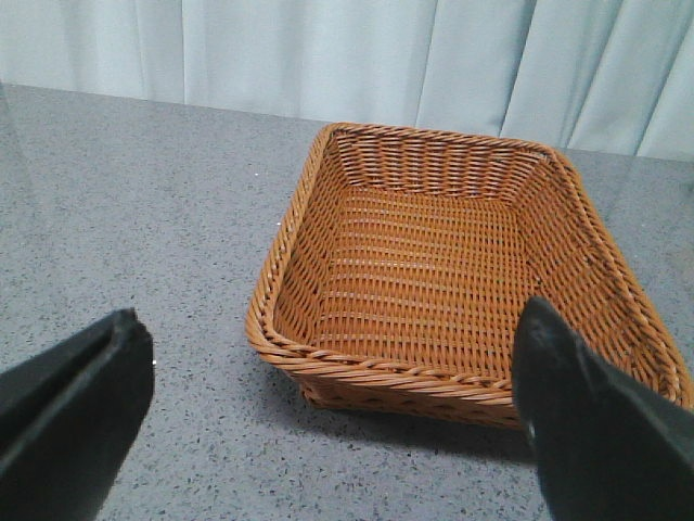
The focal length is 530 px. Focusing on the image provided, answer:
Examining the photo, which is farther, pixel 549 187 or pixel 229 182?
pixel 229 182

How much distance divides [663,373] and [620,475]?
254 mm

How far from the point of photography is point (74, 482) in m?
0.076

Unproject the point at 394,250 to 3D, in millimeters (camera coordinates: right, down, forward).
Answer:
(40, 12, 457)

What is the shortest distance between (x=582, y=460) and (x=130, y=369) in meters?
0.073

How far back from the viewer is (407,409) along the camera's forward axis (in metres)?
0.311

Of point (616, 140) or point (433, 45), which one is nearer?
point (433, 45)

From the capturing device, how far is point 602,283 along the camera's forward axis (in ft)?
1.209

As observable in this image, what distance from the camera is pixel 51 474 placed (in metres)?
0.071

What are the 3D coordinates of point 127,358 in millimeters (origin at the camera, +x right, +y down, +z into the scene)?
(-36, 20, 88)

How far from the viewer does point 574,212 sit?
1.434ft

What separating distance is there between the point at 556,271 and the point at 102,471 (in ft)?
1.279

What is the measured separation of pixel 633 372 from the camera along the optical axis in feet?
1.005

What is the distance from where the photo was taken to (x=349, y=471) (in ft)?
0.956

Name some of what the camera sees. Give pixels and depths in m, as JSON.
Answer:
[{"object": "brown wicker basket", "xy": [455, 272], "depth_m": 0.437}]

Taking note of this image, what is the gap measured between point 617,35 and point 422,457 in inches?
22.45

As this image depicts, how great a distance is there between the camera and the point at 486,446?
0.312 meters

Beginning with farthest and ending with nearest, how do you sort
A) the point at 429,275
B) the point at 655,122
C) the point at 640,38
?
the point at 655,122, the point at 640,38, the point at 429,275
